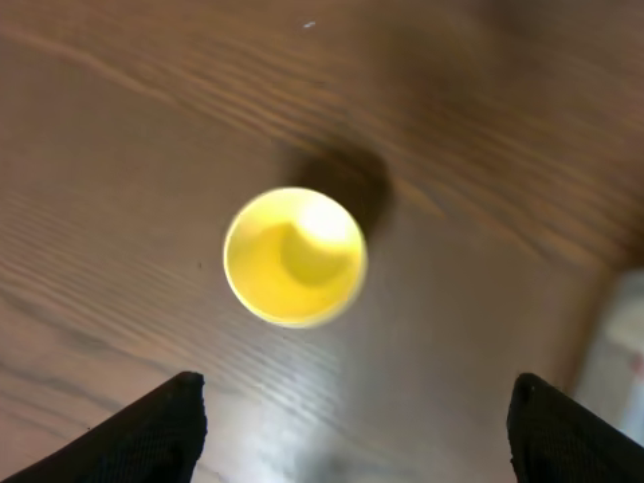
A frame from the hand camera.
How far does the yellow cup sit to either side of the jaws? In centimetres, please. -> left: 4.0 centimeters
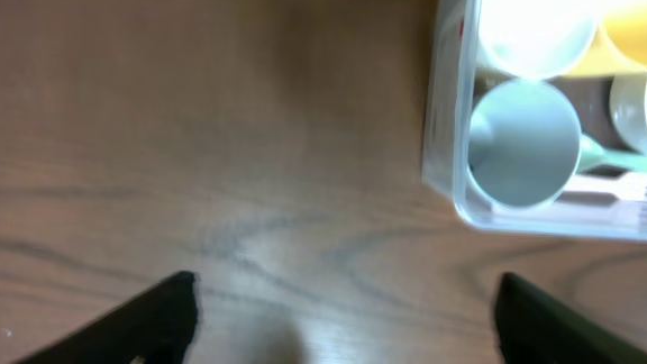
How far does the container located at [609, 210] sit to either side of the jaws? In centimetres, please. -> right: 23.8 centimeters
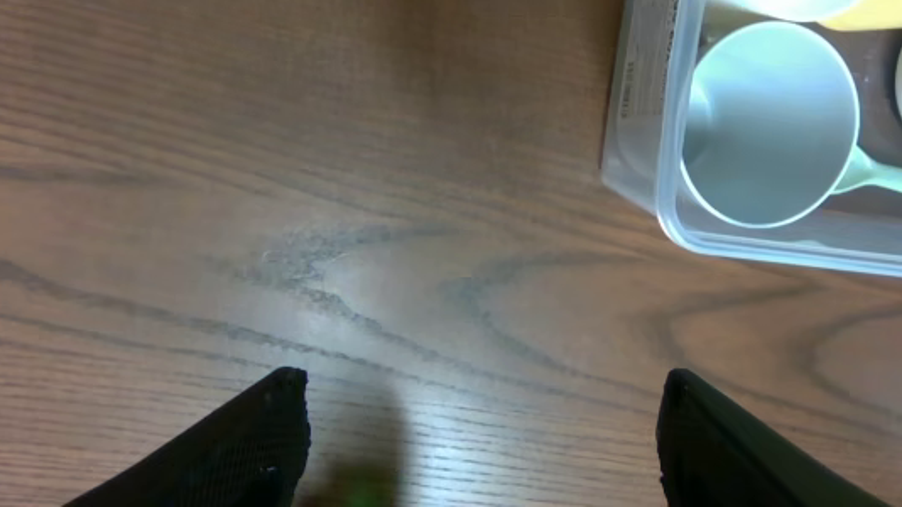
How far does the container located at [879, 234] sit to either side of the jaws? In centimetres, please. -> right: 23.2 centimeters
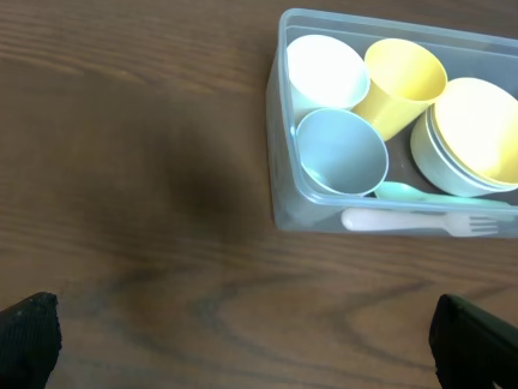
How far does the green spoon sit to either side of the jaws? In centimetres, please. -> right: 15.1 centimeters
